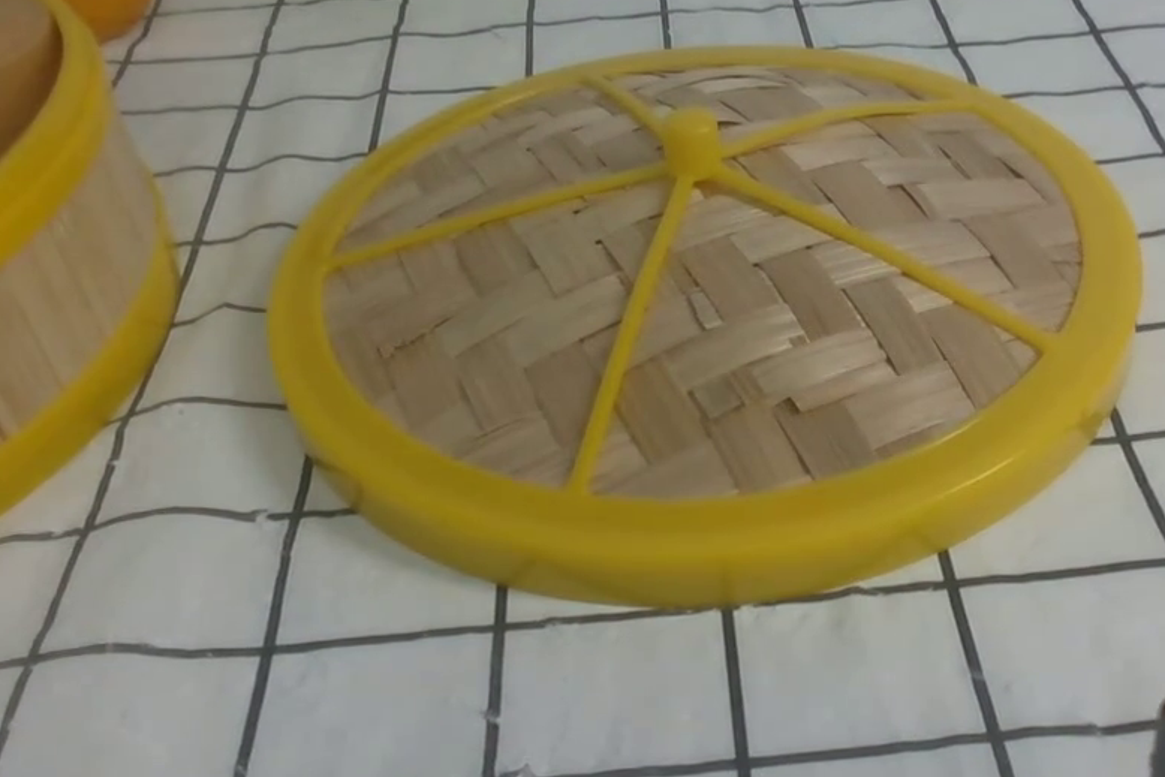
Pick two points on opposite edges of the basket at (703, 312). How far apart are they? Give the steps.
Actual span ~ 21.3 cm
Edge pixels: (270, 327), (1132, 327)
Span in pixels = 1132 - 270 = 862 px
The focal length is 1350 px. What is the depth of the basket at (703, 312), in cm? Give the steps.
Depth = focal length * actual span / span in pixels = 1350 * 21.3 / 862 = 33.4 cm
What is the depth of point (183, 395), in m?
0.359
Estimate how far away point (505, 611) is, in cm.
29.5
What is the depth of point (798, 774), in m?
0.258
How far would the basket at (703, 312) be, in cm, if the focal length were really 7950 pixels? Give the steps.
Depth = focal length * actual span / span in pixels = 7950 * 21.3 / 862 = 196.4 cm
